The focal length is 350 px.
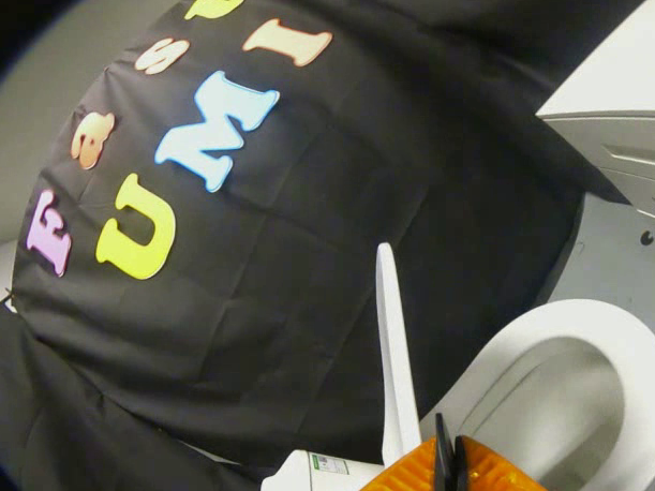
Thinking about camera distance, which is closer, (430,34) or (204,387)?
(430,34)

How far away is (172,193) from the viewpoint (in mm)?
1024

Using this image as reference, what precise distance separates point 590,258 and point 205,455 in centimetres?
155.2

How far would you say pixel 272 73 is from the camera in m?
1.008

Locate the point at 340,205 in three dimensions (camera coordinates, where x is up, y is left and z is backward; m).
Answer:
(0.130, -0.032, -1.000)

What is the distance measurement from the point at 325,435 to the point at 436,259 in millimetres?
748

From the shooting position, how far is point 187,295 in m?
1.013

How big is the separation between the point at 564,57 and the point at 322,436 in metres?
1.485

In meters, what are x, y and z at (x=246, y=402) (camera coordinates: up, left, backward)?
(-0.536, 0.299, -1.002)

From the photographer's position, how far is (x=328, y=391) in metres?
1.001

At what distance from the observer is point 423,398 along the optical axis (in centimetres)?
99.6

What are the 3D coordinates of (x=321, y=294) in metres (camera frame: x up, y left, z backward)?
(-0.156, 0.021, -1.001)

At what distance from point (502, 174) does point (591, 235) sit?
0.424 meters

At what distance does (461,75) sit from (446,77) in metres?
0.050

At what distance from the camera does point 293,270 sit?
100.3cm

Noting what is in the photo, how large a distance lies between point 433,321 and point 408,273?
184 mm

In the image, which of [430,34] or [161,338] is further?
[161,338]

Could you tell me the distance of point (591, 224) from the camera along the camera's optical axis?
1005 mm

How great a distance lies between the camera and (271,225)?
1.006 metres

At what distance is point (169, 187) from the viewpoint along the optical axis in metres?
1.026
